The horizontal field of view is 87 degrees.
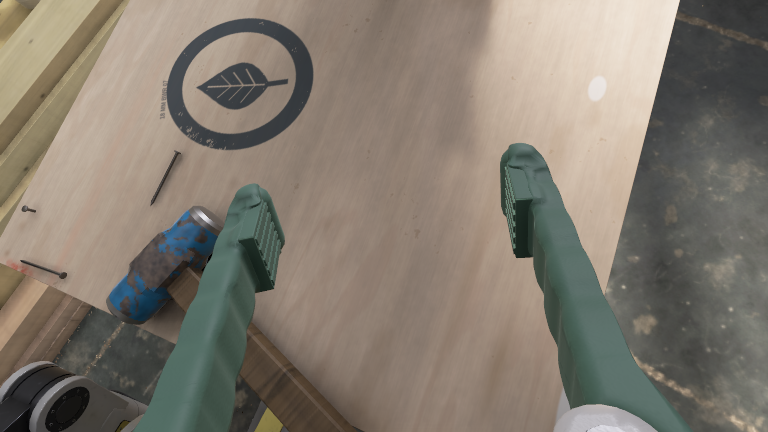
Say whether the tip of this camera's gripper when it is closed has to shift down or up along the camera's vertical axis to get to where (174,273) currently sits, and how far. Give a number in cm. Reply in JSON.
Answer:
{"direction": "down", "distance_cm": 5.9}

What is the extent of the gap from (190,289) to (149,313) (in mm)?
50

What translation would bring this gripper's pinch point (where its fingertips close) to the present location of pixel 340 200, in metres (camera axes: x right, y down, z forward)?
(-0.044, -0.008, 0.218)

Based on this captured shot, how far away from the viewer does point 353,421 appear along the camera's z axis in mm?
343

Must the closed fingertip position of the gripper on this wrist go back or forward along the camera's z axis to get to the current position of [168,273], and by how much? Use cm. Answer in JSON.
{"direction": "forward", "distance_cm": 18.5}

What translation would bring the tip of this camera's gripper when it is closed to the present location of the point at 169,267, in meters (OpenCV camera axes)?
(-0.194, 0.054, 0.185)

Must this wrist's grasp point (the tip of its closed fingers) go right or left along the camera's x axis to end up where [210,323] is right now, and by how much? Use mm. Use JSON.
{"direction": "left", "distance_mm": 48}

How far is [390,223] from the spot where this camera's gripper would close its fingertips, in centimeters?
20.4

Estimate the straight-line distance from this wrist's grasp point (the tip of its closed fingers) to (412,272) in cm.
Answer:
20.0

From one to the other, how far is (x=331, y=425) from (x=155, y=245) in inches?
8.76

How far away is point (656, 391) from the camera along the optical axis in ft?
0.237

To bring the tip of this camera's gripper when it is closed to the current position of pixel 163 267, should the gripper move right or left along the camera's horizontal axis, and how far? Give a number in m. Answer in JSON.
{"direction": "left", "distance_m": 0.199}

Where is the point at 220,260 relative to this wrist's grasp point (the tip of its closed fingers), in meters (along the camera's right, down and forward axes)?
(-0.056, 0.022, -0.041)

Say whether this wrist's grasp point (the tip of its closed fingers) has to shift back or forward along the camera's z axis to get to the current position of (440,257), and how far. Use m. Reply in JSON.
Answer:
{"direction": "forward", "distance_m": 0.188}

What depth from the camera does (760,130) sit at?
3.347 feet

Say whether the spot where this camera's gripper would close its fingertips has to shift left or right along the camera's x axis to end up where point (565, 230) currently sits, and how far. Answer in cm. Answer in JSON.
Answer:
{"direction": "right", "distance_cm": 5.2}

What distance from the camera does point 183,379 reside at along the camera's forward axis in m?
0.093

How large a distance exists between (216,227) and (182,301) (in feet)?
0.237

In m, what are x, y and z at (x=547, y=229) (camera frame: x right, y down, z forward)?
(0.048, 0.004, 0.119)

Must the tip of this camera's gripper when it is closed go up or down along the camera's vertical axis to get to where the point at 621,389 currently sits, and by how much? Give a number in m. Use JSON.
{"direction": "down", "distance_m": 0.039}
